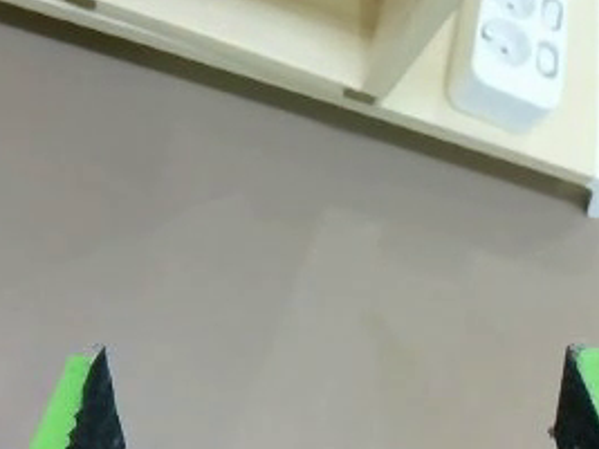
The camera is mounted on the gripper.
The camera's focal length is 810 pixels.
Q1. how far away is the spot at pixel column 214, row 396 from the strip seen at column 521, row 30
Use cm. Tell me briefly.
A1. ~31.7cm

Q2. Give me the range from the camera to the strip seen at column 521, row 30. Use cm. Tell me briefly.
A2. Roughly 53.1cm from the viewpoint.

Q3. What depth does the camera see the spot at pixel column 209, row 106 at (cm)? Answer in a sentence.
A3. I'd estimate 55.3cm.

Q4. What's the 3D distance the spot at pixel column 364, row 275 to the spot at pixel column 445, row 308 (cm)? Tell me briefly.
A4. Approximately 6.2cm.

Q5. What's the as-the-crow-flies distance from the spot at pixel column 411, row 391 to the spot at pixel column 209, row 106 (cm)? Answer in a sentence.
A5. My estimate is 23.7cm.

